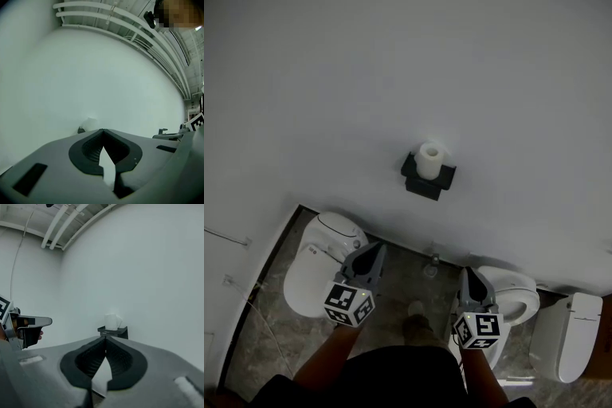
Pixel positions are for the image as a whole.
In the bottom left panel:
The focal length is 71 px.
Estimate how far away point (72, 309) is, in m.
0.847
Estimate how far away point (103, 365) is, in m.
0.540
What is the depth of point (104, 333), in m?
0.438
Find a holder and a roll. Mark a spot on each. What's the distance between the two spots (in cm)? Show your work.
Holder: pixel (112, 331), depth ≈ 40.7 cm
Roll: pixel (112, 320), depth ≈ 44.4 cm
Gap in the image plane ≈ 5.8 cm
Depth gap = 44.4 − 40.7 = 3.7 cm
Distance = √(gap in the image plane² + depth gap²) = √(5.8² + 3.7²) = 6.9 cm
